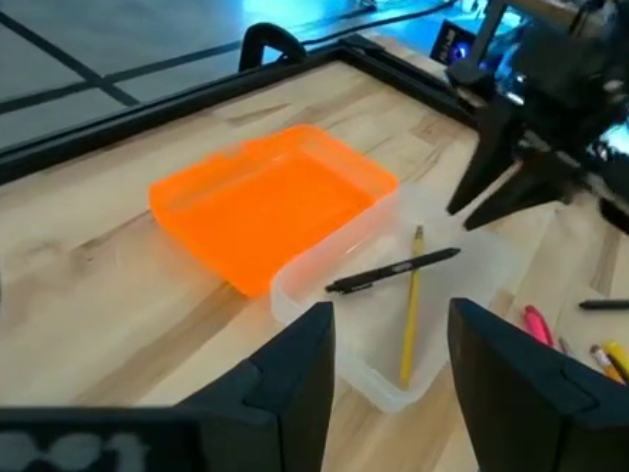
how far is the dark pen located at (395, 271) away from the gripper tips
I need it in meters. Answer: I estimate 0.306 m.
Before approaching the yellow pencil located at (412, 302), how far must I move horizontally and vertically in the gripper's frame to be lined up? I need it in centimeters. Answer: You'd move 3.8 cm to the right and 12.8 cm down.
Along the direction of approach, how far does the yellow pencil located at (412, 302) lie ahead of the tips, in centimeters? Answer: 26.0 cm more.
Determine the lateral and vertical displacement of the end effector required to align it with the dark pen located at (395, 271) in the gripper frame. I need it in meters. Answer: The sideways and vertical offset from the gripper's axis to the dark pen located at (395, 271) is 0.025 m to the right and 0.110 m down.
